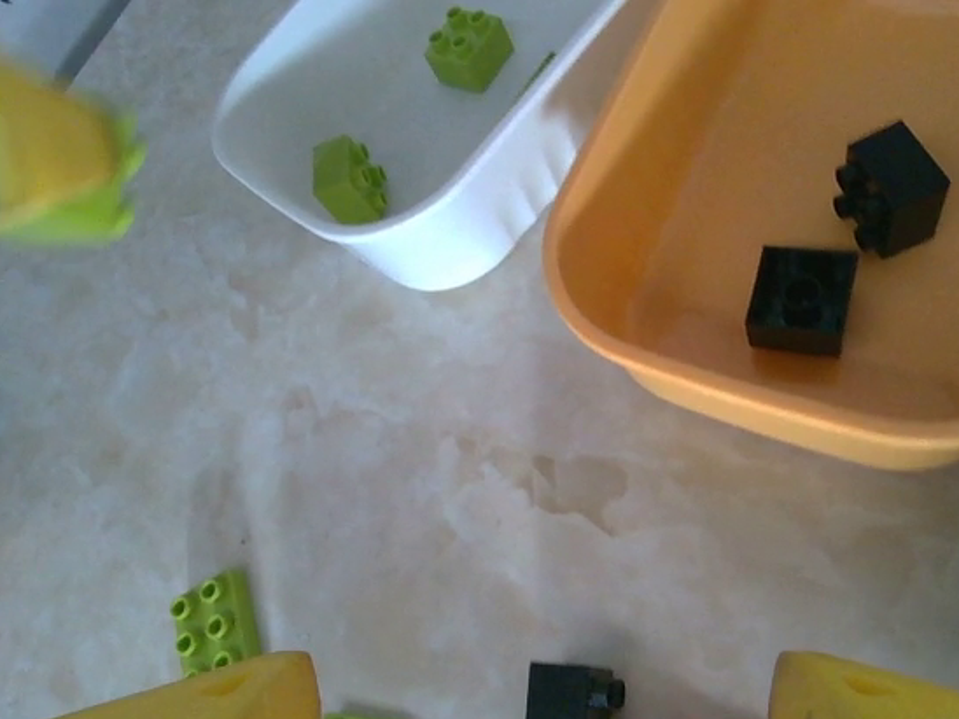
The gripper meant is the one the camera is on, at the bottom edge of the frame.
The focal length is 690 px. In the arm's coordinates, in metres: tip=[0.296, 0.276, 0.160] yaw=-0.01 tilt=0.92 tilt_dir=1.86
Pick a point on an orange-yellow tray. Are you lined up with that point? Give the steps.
Orange-yellow tray: at (741, 100)
Where the gripper would land if it went straight down: (704, 711)
Error right in the image ≈ 0.041 m
Error up in the image ≈ 0.242 m
Image right, in the arm's axes = (cos(yaw), sin(yaw)) = (cos(-0.01), sin(-0.01)) = (1.000, -0.010)
Image up, in the arm's axes = (-sin(yaw), cos(yaw)) = (0.010, 1.000)
Move = error right × image right + error up × image up = 0.041 × (1.000, -0.010) + 0.242 × (0.010, 1.000) = (0.043, 0.242) m
Target = tip + move = (0.296, 0.276) + (0.043, 0.242) = (0.339, 0.518) m
Distance to move = √(0.043² + 0.242²) = 0.246 m
Lined up (within 0.02 m)? 0.246 ≥ 0.02, so no
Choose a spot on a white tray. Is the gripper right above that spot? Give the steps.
White tray: at (476, 161)
Where the gripper would land if it went straight down: (704, 711)
Error right in the image ≈ -0.054 m
Error up in the image ≈ 0.184 m
Image right, in the arm's axes = (cos(yaw), sin(yaw)) = (cos(-0.01), sin(-0.01)) = (1.000, -0.010)
Image up, in the arm's axes = (-sin(yaw), cos(yaw)) = (0.010, 1.000)
Move = error right × image right + error up × image up = -0.054 × (1.000, -0.010) + 0.184 × (0.010, 1.000) = (-0.052, 0.185) m
Target = tip + move = (0.296, 0.276) + (-0.052, 0.185) = (0.244, 0.461) m
Distance to move = √((-0.052)² + 0.185²) = 0.192 m
Lined up (within 0.02 m)? 0.192 ≥ 0.02, so no
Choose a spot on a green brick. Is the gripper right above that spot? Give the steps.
Green brick: at (468, 51)
Where the gripper would land if it went straight down: (704, 711)
Error right in the image ≈ -0.081 m
Error up in the image ≈ 0.300 m
Image right, in the arm's axes = (cos(yaw), sin(yaw)) = (cos(-0.01), sin(-0.01)) = (1.000, -0.010)
Image up, in the arm's axes = (-sin(yaw), cos(yaw)) = (0.010, 1.000)
Move = error right × image right + error up × image up = -0.081 × (1.000, -0.010) + 0.300 × (0.010, 1.000) = (-0.078, 0.301) m
Target = tip + move = (0.296, 0.276) + (-0.078, 0.301) = (0.218, 0.577) m
Distance to move = √((-0.078)² + 0.301²) = 0.311 m
Lined up (within 0.02 m)? 0.311 ≥ 0.02, so no
